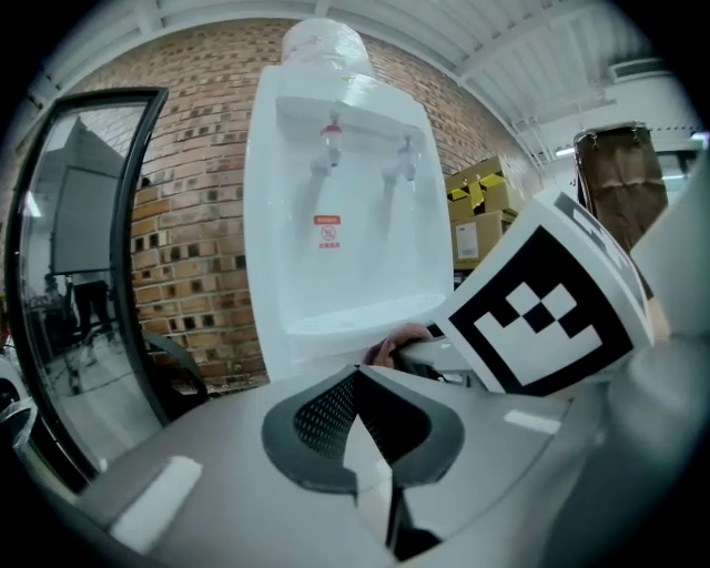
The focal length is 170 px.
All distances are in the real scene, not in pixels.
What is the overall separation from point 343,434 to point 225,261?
0.587m

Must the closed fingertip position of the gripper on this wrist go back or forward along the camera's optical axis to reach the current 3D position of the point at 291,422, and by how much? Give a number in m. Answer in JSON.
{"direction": "back", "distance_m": 0.061}

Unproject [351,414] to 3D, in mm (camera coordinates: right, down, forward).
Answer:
(-1, 84, 92)

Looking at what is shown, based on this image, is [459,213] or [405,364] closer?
[405,364]

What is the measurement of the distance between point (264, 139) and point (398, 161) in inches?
6.84

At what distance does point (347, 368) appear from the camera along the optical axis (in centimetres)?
9.8

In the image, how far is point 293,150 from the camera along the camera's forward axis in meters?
0.175

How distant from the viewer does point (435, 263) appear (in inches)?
10.11

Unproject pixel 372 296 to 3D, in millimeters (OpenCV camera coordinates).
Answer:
(26, 18, 229)

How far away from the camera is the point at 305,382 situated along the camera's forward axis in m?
0.080

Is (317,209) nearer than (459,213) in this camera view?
Yes

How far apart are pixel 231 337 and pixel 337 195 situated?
0.573 m

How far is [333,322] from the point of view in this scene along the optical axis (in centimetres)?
18.5

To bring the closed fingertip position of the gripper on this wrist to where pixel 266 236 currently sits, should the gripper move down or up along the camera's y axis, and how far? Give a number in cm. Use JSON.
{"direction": "up", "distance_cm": 10.0}

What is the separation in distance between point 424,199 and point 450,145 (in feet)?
3.632

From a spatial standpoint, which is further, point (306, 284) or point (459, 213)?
point (459, 213)

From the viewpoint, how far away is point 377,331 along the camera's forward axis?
164 millimetres

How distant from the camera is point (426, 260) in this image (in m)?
0.258

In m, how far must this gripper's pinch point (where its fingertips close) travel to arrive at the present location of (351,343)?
0.072

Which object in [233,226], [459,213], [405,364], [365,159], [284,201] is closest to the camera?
[405,364]

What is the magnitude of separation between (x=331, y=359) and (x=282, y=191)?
20.2cm

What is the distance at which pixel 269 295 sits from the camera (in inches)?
6.09

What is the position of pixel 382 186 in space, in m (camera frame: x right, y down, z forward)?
(0.043, -0.146, 0.229)

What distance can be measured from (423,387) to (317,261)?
0.168 metres

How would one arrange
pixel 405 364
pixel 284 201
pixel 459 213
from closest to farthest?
1. pixel 405 364
2. pixel 284 201
3. pixel 459 213

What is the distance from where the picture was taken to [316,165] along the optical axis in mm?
189

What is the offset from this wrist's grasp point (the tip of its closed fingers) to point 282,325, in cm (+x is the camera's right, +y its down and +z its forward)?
(-8.0, -1.1, 5.1)
